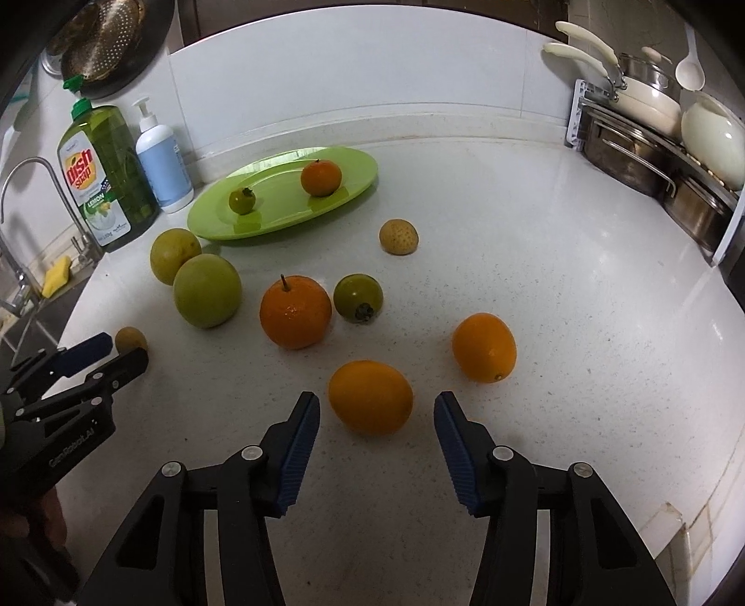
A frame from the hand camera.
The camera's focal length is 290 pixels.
3 inches wide hole, the small orange fruit at column 370, row 396 pass or not
Reply YES or NO. -> YES.
Find the distance between the small orange fruit at column 370, row 396 and the camera. No need to be exact. -> Around 4 inches.
In terms of distance to the camera, which is greater: the green tomato at column 358, row 297 or the desk at column 559, row 280? -> The desk.
What is the true 3D distance from the small orange fruit at column 370, row 396 to the desk at column 559, row 280? No need to be exact. -> Around 7 inches.
